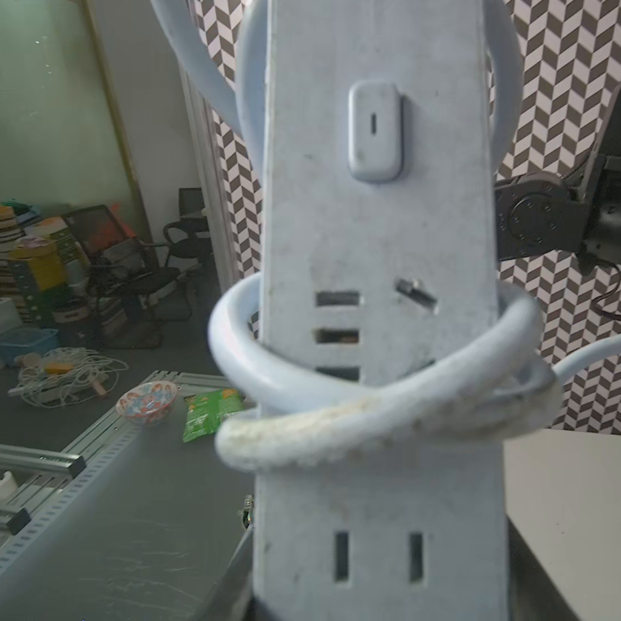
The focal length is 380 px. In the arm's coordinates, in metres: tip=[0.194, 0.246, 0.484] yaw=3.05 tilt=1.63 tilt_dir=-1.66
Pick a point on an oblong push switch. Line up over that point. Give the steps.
Oblong push switch: at (373, 96)
Where the gripper would land: (365, 512)
Error right in the image: about -0.001 m
Error up in the image: about 0.012 m
Image right, in the arm's axes = (cos(yaw), sin(yaw)) = (cos(3.05), sin(3.05)) = (-0.996, 0.091)
Image up, in the arm's axes = (-sin(yaw), cos(yaw)) = (-0.091, -0.996)
Move = error right * image right + error up * image up = -0.001 * (-0.996, 0.091) + 0.012 * (-0.091, -0.996) = (0.000, -0.012) m
Goal = tip + move = (0.194, 0.246) + (0.000, -0.012) = (0.194, 0.234) m
Length of the move = sqrt(0.000^2 + (-0.012)^2) = 0.012 m
Lined up before the move (within 0.02 m)? 0.012 < 0.02, so yes
